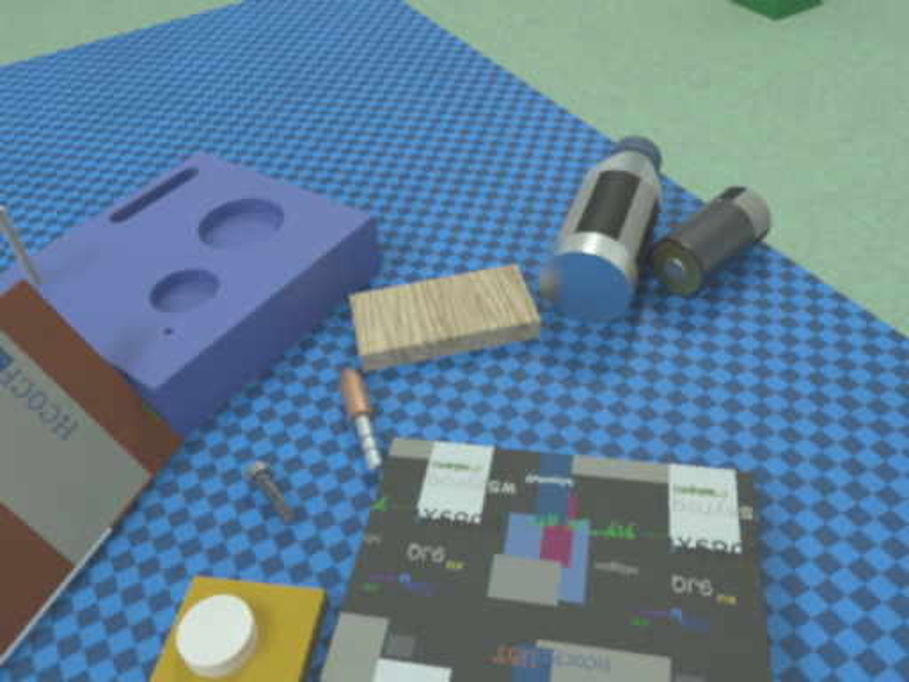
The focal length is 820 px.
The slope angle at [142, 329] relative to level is 0°.
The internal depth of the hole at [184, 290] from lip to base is 0.8 cm.
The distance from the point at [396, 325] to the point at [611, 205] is 12.1 cm.
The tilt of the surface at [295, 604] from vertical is 90°.
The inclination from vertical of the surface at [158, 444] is 31°.
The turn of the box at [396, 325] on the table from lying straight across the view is 12°.
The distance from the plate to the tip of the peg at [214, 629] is 0.9 cm.
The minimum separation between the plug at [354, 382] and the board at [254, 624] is 5.7 cm.
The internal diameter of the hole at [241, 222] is 4.6 cm.
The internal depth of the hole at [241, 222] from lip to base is 1.0 cm.
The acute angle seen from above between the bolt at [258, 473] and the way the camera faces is 30°.
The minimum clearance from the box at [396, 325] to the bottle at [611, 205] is 0.6 cm.
